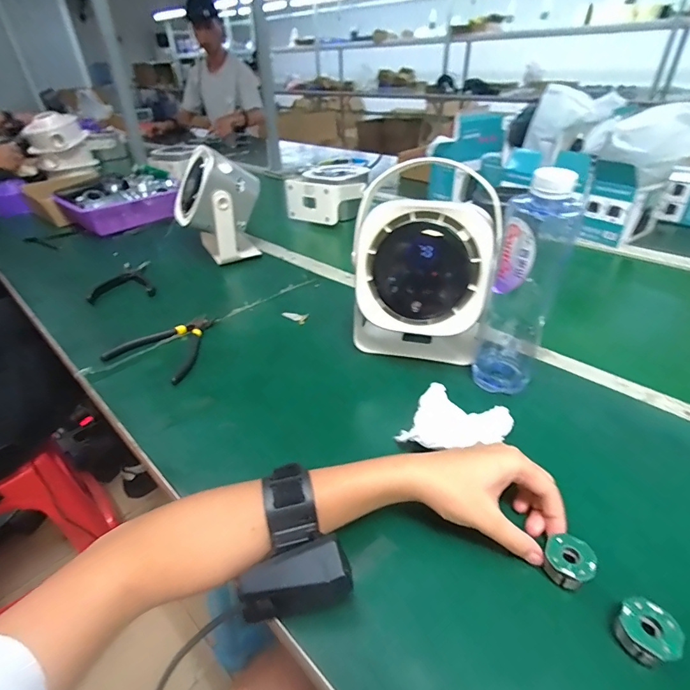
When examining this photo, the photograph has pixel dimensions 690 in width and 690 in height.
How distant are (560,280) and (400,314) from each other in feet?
1.741

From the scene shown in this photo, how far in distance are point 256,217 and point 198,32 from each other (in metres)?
0.971

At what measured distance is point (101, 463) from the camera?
1387 millimetres

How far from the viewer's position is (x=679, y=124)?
2.299 feet

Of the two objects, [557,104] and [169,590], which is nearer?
[169,590]

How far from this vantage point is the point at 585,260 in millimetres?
802

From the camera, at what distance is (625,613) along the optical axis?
0.845 feet

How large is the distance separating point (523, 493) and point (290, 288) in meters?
0.472

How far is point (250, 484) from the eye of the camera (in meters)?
0.307

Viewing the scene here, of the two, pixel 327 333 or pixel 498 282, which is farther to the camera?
pixel 327 333

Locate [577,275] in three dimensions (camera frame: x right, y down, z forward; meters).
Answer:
(0.472, -0.142, 0.828)

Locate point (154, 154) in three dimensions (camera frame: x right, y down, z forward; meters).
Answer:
(-0.598, -0.596, 1.277)

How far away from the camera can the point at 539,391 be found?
1.440 feet

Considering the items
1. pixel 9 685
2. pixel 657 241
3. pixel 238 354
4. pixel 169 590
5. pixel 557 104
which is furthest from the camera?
pixel 657 241

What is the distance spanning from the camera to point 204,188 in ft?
2.270

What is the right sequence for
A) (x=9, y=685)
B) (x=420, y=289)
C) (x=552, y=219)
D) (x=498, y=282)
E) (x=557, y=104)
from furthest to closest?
(x=557, y=104) > (x=420, y=289) > (x=498, y=282) > (x=552, y=219) > (x=9, y=685)

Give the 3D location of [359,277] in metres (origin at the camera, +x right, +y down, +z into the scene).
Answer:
(0.016, -0.077, 0.465)

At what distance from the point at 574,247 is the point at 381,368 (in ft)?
1.717

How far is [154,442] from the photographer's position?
0.421m

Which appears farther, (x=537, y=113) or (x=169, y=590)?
(x=537, y=113)

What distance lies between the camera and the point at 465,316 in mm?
449

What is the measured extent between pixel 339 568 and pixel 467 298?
29.8 cm

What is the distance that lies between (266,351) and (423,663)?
0.388 m
